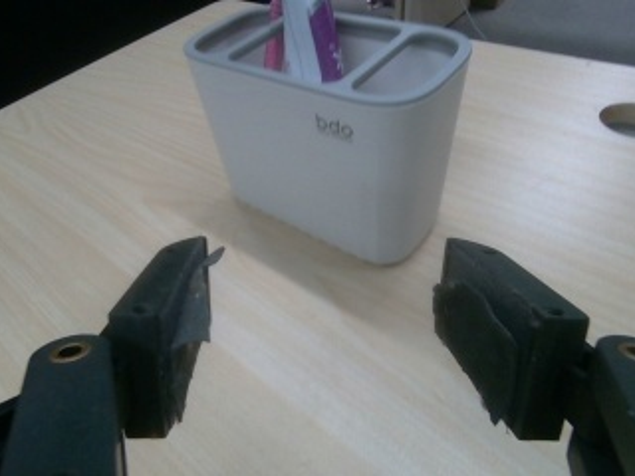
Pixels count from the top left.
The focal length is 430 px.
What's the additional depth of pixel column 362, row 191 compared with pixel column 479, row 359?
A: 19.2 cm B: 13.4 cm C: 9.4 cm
B
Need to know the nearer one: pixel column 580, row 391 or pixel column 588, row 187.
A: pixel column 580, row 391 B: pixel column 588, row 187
A
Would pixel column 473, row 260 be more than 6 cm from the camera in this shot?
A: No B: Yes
B
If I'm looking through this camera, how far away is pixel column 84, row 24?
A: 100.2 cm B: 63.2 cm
B
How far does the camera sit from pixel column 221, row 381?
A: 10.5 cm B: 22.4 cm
B
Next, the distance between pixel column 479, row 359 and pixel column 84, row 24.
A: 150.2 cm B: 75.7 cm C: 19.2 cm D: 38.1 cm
B
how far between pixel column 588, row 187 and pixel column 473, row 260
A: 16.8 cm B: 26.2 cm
B
